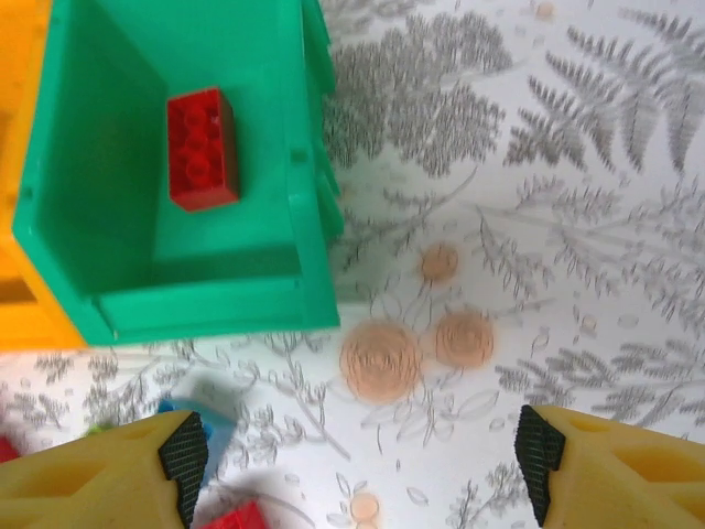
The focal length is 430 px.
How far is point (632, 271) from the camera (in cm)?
19.8
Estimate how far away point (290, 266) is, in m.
0.226
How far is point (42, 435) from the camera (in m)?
0.228
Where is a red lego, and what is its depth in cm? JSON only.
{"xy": [204, 179], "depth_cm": 22.4}
